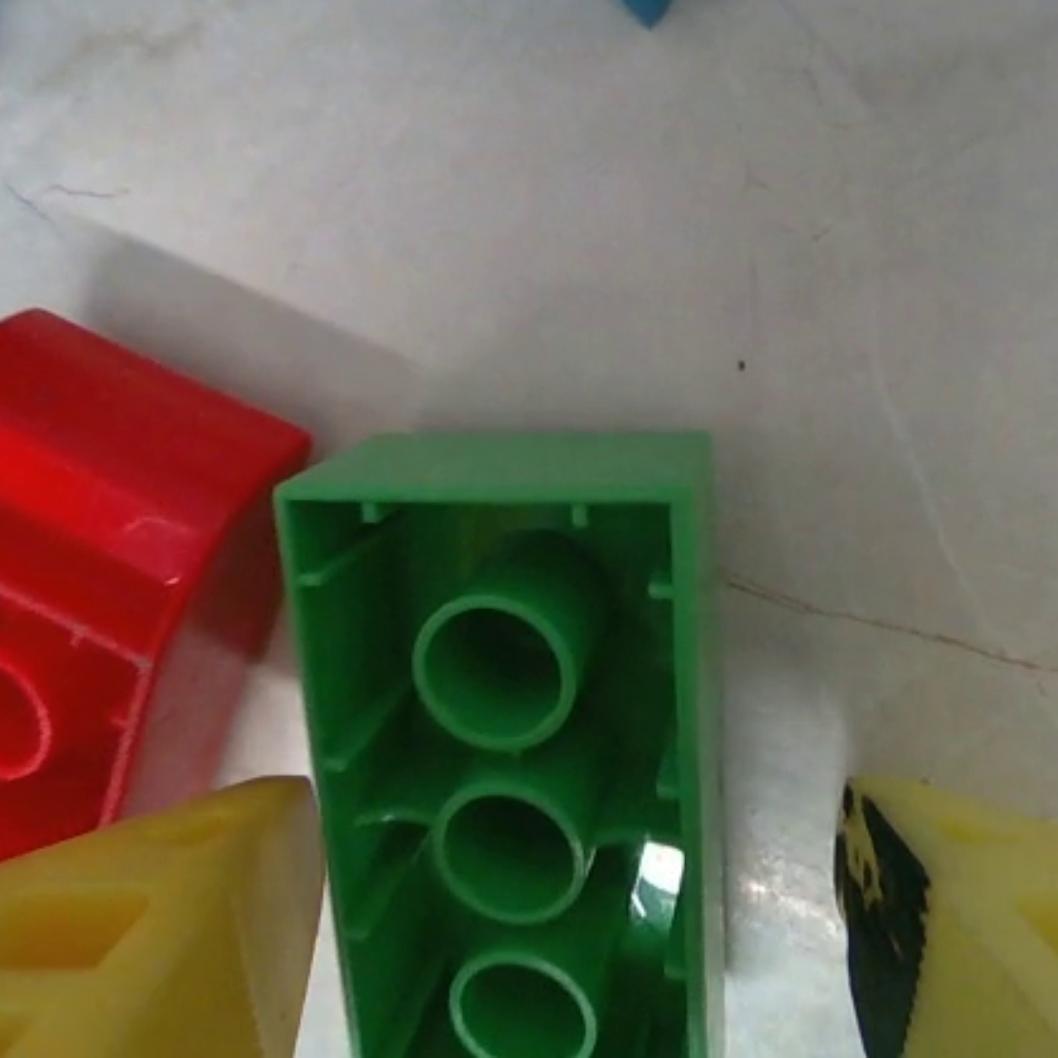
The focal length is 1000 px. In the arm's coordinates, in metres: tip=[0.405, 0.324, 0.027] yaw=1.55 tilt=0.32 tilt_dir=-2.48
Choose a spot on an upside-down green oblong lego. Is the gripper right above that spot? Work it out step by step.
Upside-down green oblong lego: at (511, 731)
Going straight down, the gripper lands at: (577, 829)
Error right in the image ≈ -0.003 m
Error up in the image ≈ 0.015 m
Image right, in the arm's axes = (cos(yaw), sin(yaw)) = (cos(1.55), sin(1.55)) = (0.021, 1.000)
Image up, in the arm's axes = (-sin(yaw), cos(yaw)) = (-1.000, 0.021)
Move = error right * image right + error up * image up = -0.003 * (0.021, 1.000) + 0.015 * (-1.000, 0.021) = (-0.015, -0.003) m
New position = tip + move = (0.405, 0.324) + (-0.015, -0.003) = (0.390, 0.321) m
Length of the move = sqrt((-0.015)^2 + (-0.003)^2) = 0.015 m
Lined up (within 0.02 m)? 0.015 < 0.02, so yes
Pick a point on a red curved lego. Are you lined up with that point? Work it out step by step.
Red curved lego: at (16, 576)
Going straight down, the gripper lands at: (577, 829)
Error right in the image ≈ -0.047 m
Error up in the image ≈ 0.026 m
Image right, in the arm's axes = (cos(yaw), sin(yaw)) = (cos(1.55), sin(1.55)) = (0.021, 1.000)
Image up, in the arm's axes = (-sin(yaw), cos(yaw)) = (-1.000, 0.021)
Move = error right * image right + error up * image up = -0.047 * (0.021, 1.000) + 0.026 * (-1.000, 0.021) = (-0.027, -0.046) m
New position = tip + move = (0.405, 0.324) + (-0.027, -0.046) = (0.378, 0.278) m
Length of the move = sqrt((-0.027)^2 + (-0.046)^2) = 0.053 m
Lined up (within 0.02 m)? 0.053 >= 0.02, so no
